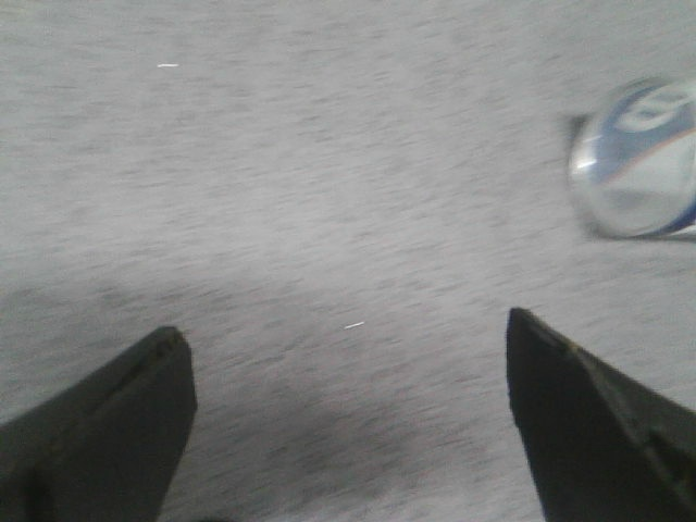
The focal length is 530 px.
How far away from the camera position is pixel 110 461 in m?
0.075

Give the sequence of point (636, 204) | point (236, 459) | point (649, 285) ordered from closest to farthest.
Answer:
1. point (236, 459)
2. point (636, 204)
3. point (649, 285)

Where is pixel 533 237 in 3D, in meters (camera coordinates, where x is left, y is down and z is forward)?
(-0.092, 0.000, 0.268)

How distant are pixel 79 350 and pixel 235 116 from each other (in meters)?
0.118

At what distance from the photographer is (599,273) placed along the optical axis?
0.271 m

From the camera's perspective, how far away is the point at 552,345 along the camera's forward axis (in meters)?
0.093

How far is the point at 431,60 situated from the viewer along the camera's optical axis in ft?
0.970

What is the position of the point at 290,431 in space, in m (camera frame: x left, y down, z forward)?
(0.022, 0.074, 0.204)

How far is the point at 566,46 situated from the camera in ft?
1.052

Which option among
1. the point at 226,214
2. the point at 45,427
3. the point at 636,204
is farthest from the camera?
the point at 636,204

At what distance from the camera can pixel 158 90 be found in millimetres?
239

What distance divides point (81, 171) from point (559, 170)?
232 millimetres

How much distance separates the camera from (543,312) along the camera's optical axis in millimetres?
254

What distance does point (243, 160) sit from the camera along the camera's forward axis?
0.784 ft

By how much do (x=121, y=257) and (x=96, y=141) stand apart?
5.2 cm

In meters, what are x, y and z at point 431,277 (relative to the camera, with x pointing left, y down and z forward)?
(-0.038, 0.019, 0.244)

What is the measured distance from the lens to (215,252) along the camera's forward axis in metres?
0.221

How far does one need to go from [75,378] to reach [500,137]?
228 millimetres

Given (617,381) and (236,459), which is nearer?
(617,381)

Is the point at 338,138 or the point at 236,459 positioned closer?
the point at 236,459

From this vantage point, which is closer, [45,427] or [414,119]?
[45,427]

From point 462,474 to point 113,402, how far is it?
0.177 m

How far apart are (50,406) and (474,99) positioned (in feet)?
0.870
